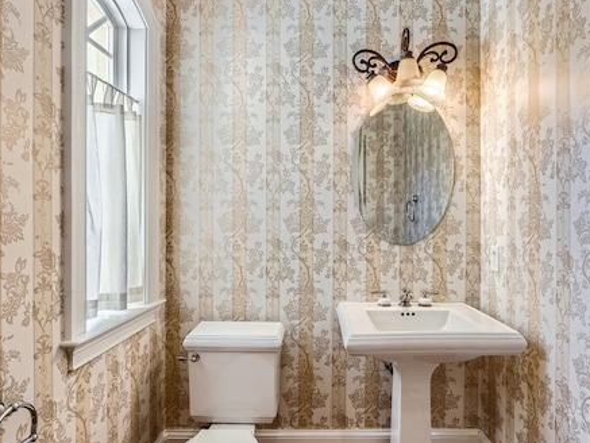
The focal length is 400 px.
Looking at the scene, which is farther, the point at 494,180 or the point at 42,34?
the point at 494,180

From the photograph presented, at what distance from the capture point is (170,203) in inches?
81.1

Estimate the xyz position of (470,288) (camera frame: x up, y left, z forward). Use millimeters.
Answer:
(-349, -916, 1998)

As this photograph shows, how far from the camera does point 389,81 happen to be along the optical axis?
1961 mm

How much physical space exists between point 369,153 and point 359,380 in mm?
1169

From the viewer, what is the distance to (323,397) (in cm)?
201

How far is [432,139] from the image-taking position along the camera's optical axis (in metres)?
2.02

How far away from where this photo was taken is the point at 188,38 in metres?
2.07

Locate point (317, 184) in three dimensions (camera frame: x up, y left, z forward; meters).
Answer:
(0.19, -0.12, 2.03)

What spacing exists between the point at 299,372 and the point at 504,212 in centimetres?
126

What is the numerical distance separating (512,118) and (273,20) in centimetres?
125

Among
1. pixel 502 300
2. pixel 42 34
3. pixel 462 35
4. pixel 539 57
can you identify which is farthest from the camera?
pixel 462 35

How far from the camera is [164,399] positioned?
2040mm

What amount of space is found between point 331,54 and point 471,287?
4.59 ft

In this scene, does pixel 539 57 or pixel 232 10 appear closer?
pixel 539 57

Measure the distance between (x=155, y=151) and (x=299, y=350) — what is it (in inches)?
47.4

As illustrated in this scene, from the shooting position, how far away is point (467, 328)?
160 centimetres

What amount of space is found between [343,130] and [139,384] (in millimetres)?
1534

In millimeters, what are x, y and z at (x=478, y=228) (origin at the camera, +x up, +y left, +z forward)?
(-40, -955, 1999)

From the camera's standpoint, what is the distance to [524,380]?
1504 mm

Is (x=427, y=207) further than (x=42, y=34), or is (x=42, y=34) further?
(x=427, y=207)

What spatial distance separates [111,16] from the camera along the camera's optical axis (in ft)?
5.95

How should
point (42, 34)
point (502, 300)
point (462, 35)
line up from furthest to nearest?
point (462, 35), point (502, 300), point (42, 34)
